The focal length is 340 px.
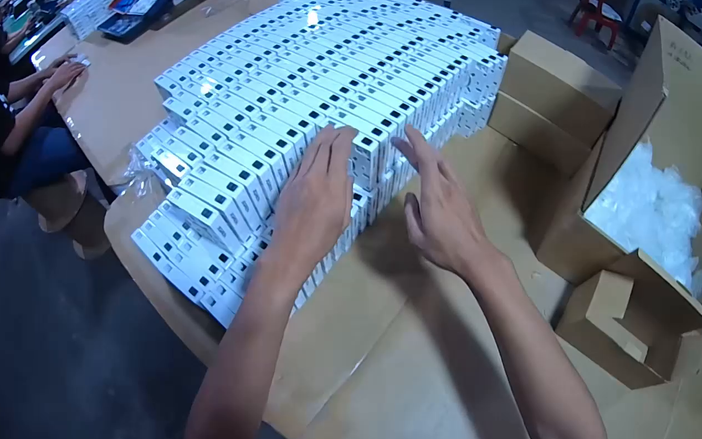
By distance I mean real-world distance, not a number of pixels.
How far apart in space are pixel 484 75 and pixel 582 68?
0.19 metres

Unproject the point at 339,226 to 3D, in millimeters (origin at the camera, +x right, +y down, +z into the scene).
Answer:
(-12, 7, 364)

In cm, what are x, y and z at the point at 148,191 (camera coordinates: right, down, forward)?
(-41.7, -5.3, 61.4)

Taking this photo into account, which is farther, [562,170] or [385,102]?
[562,170]

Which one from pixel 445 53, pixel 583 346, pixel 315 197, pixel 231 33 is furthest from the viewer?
pixel 231 33

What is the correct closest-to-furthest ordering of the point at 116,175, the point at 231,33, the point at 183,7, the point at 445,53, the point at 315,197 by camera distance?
1. the point at 315,197
2. the point at 445,53
3. the point at 231,33
4. the point at 116,175
5. the point at 183,7

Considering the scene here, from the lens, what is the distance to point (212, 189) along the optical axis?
15.48 inches

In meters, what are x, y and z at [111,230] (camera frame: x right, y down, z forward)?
(-0.487, 0.029, 0.571)

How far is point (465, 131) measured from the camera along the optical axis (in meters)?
0.64

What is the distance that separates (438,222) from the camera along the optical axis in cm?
33.7

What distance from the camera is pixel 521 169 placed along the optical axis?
602 millimetres

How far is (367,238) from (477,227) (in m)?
0.24

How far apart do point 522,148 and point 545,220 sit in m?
0.17

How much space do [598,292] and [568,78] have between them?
1.160 feet

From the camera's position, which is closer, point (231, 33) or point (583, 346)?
point (583, 346)

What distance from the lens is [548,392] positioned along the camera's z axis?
10.70 inches

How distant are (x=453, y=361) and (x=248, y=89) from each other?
50.6 centimetres

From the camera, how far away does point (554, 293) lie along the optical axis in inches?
19.00

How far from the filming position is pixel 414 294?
19.72 inches

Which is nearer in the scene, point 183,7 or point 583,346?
point 583,346

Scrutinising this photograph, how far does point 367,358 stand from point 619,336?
1.215ft

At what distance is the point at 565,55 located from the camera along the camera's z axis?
46.9 cm

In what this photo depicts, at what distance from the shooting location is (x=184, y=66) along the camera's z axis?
20.96 inches
